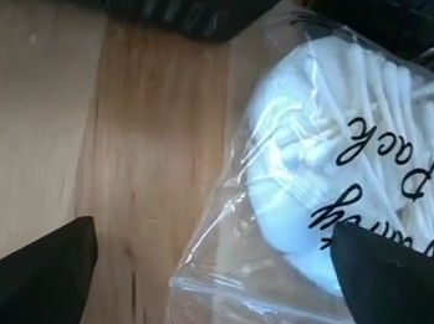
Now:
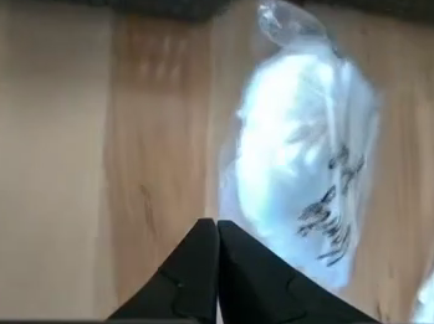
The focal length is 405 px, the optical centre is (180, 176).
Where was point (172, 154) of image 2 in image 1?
[170, 208]
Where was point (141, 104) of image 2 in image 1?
[133, 136]
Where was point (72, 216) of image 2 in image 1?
hidden
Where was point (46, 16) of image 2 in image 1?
[19, 10]
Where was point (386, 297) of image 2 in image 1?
out of view
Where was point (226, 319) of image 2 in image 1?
on the gripper
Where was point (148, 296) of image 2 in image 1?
on the gripper
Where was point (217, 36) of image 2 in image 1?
[235, 67]
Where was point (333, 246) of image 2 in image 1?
out of view
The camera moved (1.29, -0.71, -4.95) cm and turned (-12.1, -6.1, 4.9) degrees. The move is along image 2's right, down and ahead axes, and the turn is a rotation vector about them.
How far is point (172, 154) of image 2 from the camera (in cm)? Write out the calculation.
Same point in image 1: (170, 208)
Lens distortion: small
Without the rotation = (170, 208) rotated by (12.1, 6.1, -4.9) degrees = (212, 121)
Shift in x = 212 - 172 = 40 px
Pixels from centre = 212 - 180 = 32 px
Depth = (focal length × move right - pixels from centre × move ahead) / shift = (405 × 1.29 - 32 × (-4.95)) / 40 = (522.45 - (-158.4)) / 40 = 680.85 / 40 = 17.0 cm
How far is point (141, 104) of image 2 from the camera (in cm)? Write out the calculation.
Same point in image 1: (133, 136)
Lens distortion: small
Without the rotation = (133, 136) rotated by (12.1, 6.1, -4.9) degrees = (168, 50)
Shift in y = 50 - 104 = -54 px
Pixels from centre = 50 - 176 = -126 px
Depth = (focal length × move down - pixels from centre × move ahead) / shift = (405 × (-0.71) - (-126) × (-4.95)) / (-54) = (-287.55 - 623.7) / (-54) = -911.25 / (-54) = 16.9 cm
